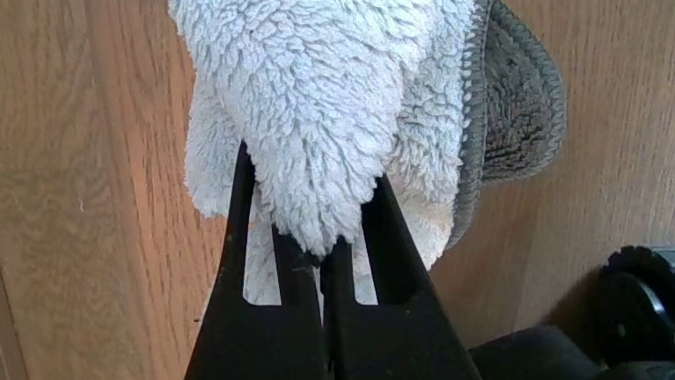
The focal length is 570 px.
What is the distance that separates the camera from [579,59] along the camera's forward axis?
0.485 metres

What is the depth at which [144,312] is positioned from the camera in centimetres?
55.1

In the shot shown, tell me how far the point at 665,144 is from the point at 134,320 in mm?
506

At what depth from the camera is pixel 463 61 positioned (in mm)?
125

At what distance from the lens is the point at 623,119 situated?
20.25 inches

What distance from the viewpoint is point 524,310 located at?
59.8 cm

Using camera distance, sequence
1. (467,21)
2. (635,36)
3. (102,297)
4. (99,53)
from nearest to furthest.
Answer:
(467,21)
(99,53)
(635,36)
(102,297)

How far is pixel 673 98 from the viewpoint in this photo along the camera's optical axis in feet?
1.676

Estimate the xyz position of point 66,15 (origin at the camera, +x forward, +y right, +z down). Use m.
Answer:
(0.410, -0.208, -0.134)

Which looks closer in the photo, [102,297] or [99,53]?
[99,53]

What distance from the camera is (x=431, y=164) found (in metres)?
0.134

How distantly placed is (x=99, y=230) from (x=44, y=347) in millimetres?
158

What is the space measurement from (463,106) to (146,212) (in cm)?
42.1

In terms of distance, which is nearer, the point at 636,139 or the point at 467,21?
the point at 467,21

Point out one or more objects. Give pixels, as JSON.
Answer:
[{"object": "cloth", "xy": [325, 36]}]

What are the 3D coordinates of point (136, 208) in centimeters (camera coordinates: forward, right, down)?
(49.6, -18.0, 1.7)

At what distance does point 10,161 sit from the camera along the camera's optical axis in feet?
1.498

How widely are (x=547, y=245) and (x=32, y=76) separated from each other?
477mm
